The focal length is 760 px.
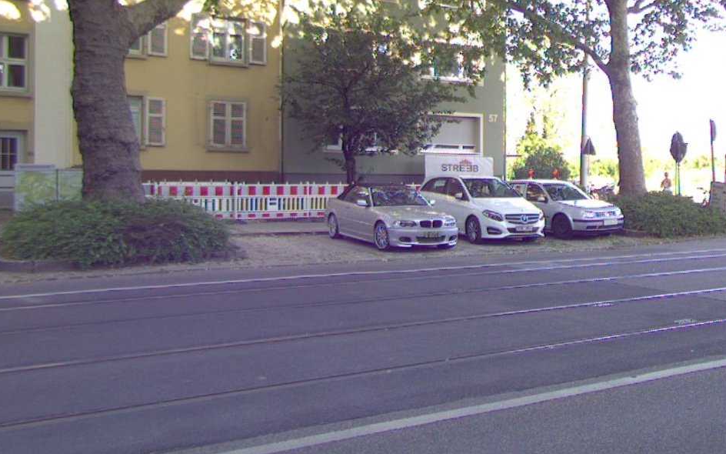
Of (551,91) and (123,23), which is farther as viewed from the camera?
(551,91)

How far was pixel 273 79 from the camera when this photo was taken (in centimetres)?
2498

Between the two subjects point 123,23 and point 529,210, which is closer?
point 123,23

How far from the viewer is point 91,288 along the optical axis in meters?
9.69

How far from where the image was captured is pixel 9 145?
82.5 ft

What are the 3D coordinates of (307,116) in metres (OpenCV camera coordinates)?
(-1.84, -3.62, 26.08)

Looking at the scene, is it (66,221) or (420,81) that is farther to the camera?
(420,81)

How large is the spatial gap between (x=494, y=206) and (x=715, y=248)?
518 centimetres

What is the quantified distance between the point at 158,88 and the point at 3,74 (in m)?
5.75

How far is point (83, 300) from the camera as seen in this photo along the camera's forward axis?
29.4 feet

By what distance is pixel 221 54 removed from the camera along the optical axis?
27758 mm

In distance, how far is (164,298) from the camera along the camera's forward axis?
887 centimetres

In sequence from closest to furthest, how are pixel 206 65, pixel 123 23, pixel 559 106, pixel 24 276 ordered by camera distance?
pixel 24 276, pixel 123 23, pixel 206 65, pixel 559 106

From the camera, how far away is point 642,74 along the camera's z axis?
25023 millimetres

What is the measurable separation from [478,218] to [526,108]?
51879 mm

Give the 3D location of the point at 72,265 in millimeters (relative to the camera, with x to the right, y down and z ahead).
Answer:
(-4657, 564, 13222)

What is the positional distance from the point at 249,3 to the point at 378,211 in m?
14.6

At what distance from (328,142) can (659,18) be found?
12748mm

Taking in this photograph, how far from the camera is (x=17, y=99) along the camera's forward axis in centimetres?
2489

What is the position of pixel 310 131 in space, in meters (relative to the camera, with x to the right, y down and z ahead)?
(-1.90, -3.42, 28.58)

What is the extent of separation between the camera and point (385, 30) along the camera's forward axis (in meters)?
26.7

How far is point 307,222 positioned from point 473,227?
4909 millimetres

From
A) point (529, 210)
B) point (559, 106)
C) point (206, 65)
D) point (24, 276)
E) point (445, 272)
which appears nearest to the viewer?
point (445, 272)
